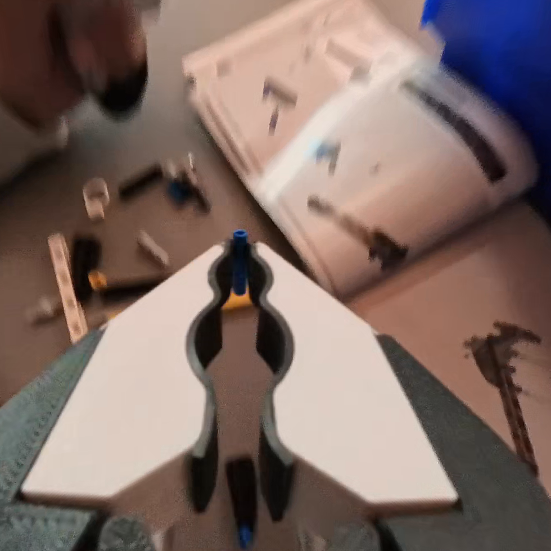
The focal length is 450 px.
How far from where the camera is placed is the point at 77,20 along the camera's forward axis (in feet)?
0.690

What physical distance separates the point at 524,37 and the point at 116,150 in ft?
0.760

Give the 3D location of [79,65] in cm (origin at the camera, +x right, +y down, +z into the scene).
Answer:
(-10.1, -10.7, 22.7)

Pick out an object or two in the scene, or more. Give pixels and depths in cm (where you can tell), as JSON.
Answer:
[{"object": "blue pin", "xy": [238, 255]}, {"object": "bench", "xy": [6, 353], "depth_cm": 26.2}]

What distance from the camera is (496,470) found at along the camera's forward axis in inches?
2.76

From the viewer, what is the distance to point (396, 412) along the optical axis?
0.078m

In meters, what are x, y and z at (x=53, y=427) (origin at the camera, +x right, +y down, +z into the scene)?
(-0.036, 0.025, 0.071)

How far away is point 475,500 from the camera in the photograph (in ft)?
0.215

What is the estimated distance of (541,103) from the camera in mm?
225

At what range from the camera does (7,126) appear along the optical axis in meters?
0.250

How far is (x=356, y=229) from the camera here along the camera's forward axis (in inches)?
9.33

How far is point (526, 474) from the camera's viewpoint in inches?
2.74

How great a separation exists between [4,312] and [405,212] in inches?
9.56

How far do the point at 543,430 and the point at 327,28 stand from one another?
268 millimetres
